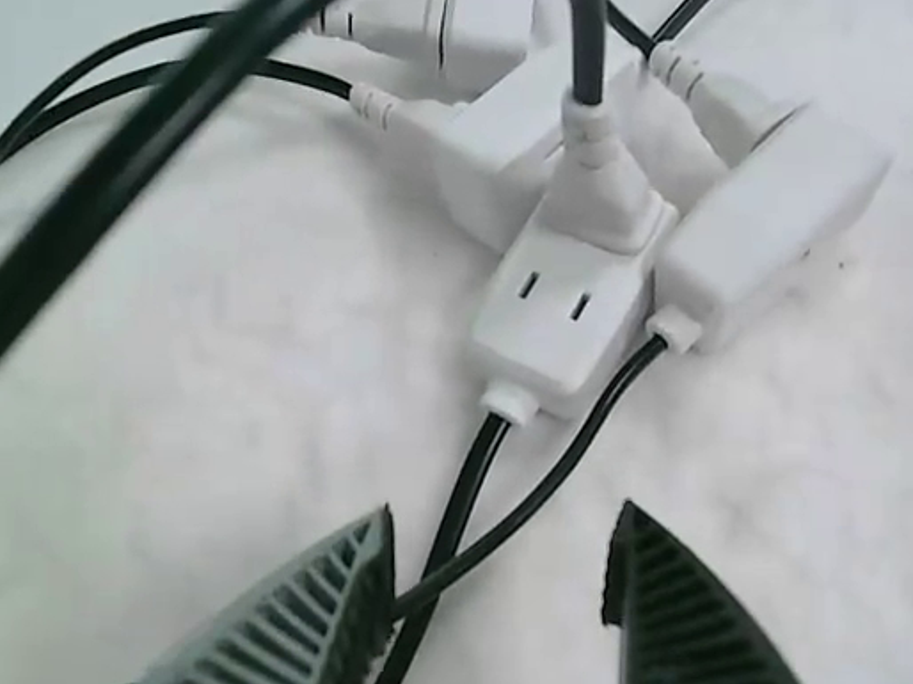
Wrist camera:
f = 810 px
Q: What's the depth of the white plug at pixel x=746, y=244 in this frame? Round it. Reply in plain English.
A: The white plug at pixel x=746, y=244 sits 14 cm from the camera.
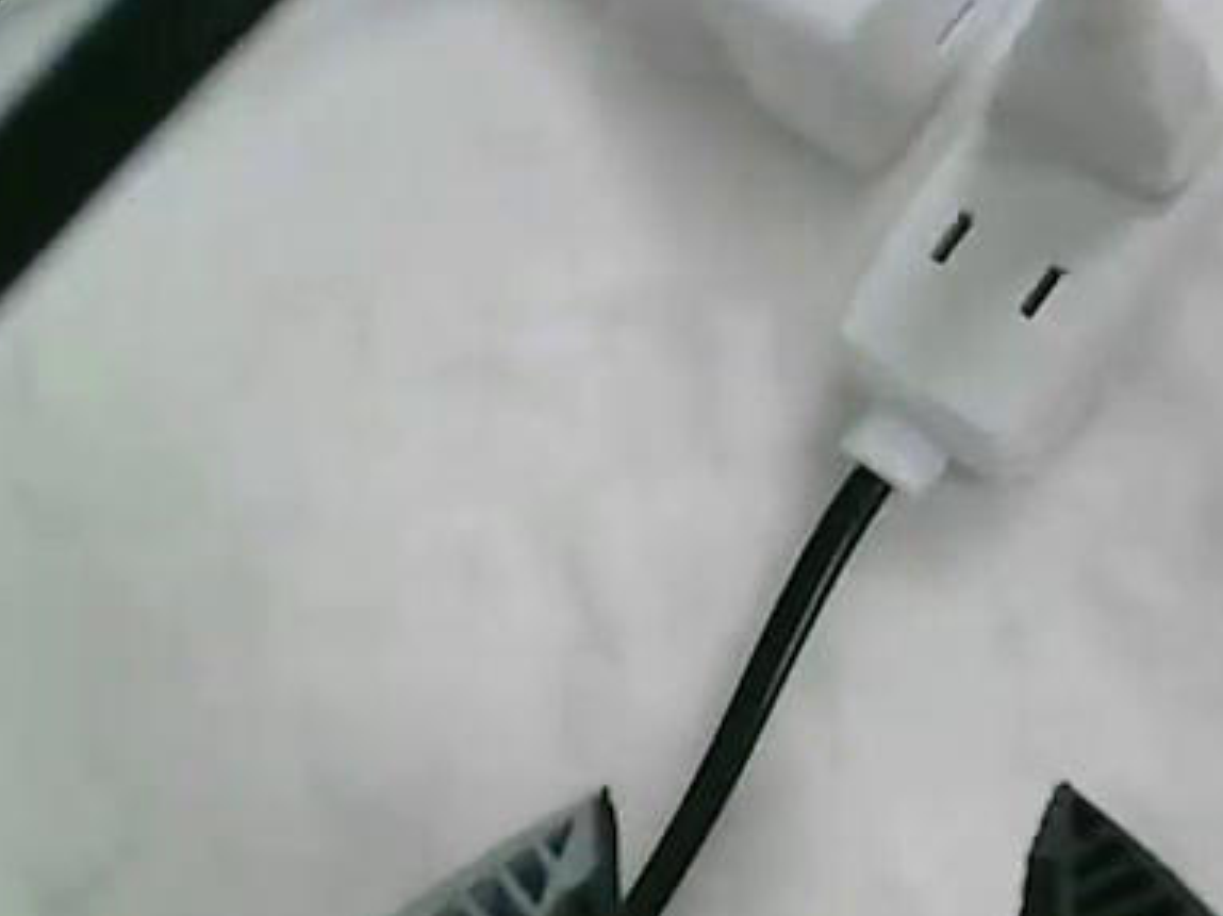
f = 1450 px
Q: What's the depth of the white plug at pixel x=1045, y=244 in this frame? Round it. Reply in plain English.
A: The white plug at pixel x=1045, y=244 sits 14 cm from the camera.
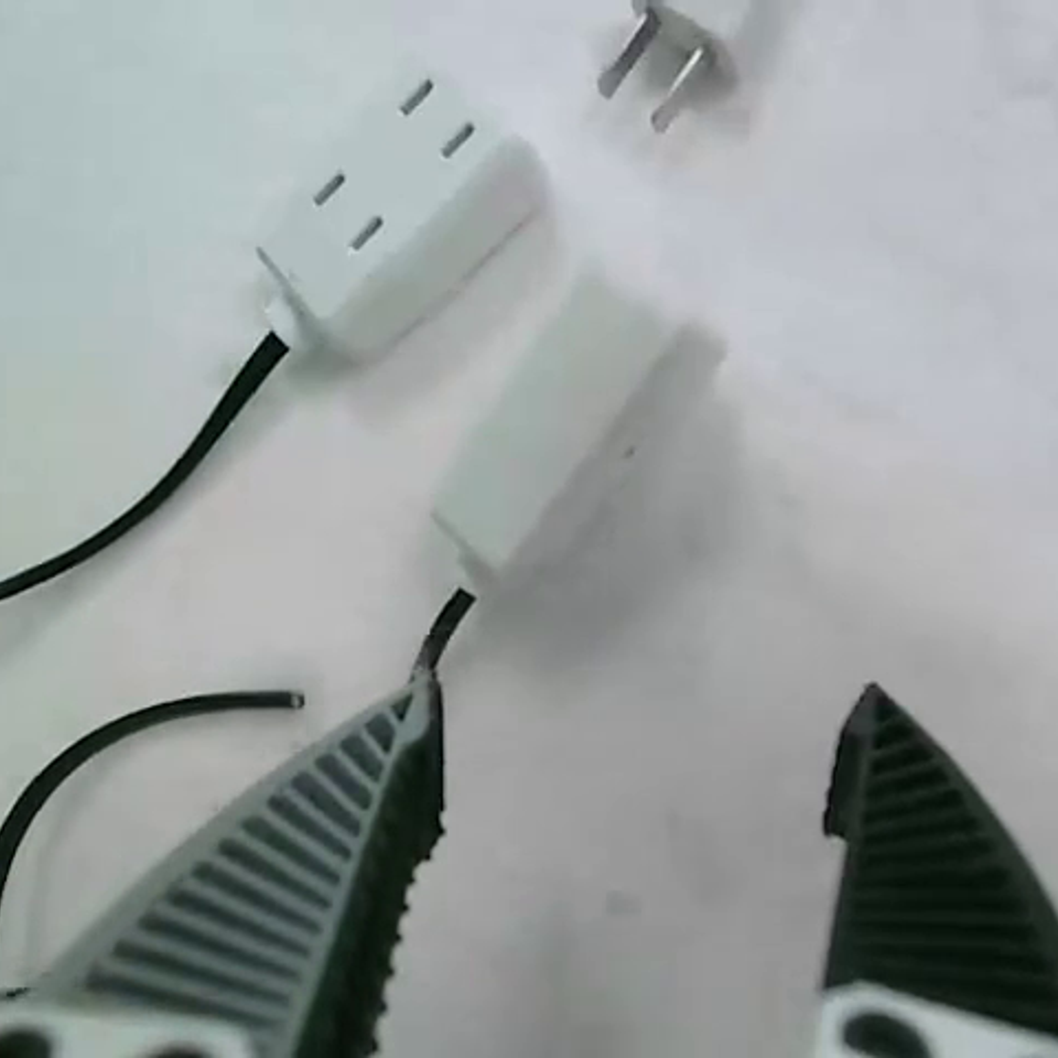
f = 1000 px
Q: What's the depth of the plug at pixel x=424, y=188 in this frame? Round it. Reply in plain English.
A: The plug at pixel x=424, y=188 sits 16 cm from the camera.
